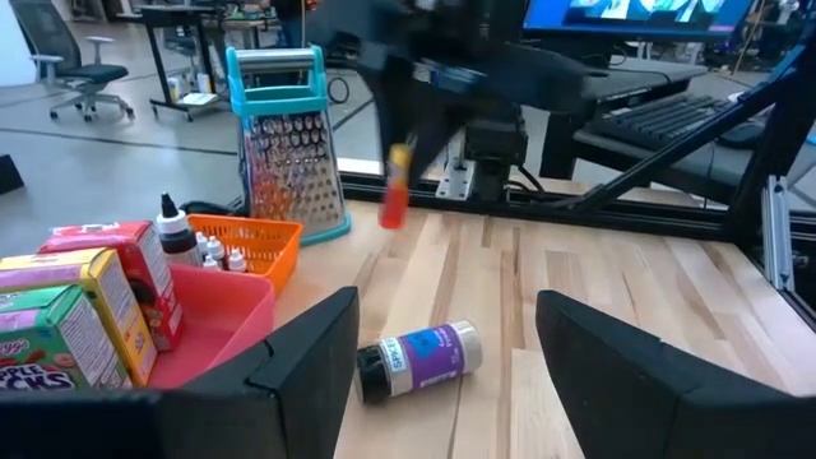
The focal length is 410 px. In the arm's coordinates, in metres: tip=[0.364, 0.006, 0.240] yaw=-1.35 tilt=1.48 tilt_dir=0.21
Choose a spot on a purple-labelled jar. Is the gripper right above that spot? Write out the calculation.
Purple-labelled jar: pixel (417, 357)
Going straight down, the gripper lands: below the image
Gap right in the image ≈ 0.004 m
Gap up in the image ≈ 0.175 m
Image right, in the arm's axes = (cos(yaw), sin(yaw)) = (cos(-1.35), sin(-1.35)) = (0.219, -0.976)
Image up, in the arm's axes = (-sin(yaw), cos(yaw)) = (0.976, 0.219)
Move = gap right · image right + gap up · image up = 0.004 · (0.219, -0.976) + 0.175 · (0.976, 0.219) = (0.172, 0.034) m
Goal = tip + move = (0.364, 0.006) + (0.172, 0.034) = (0.536, 0.040) m
Length of the move = √(0.172² + 0.034²) = 0.175 m
Lined up (within 0.02 m)? 0.175 ≥ 0.02, so no
